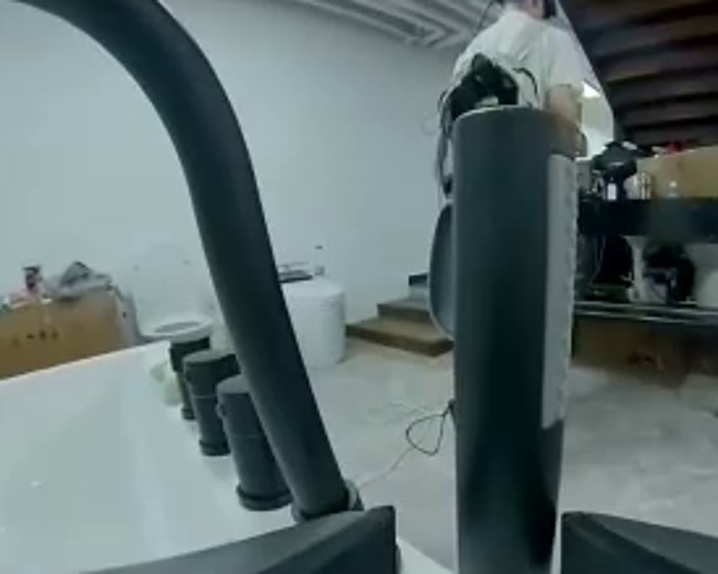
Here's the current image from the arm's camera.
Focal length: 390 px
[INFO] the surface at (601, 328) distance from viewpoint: 99 in
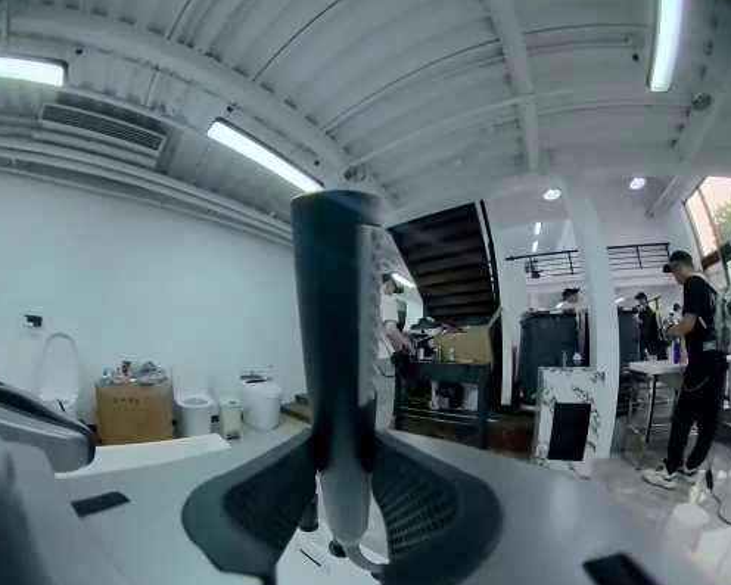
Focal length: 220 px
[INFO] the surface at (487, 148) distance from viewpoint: 108 in
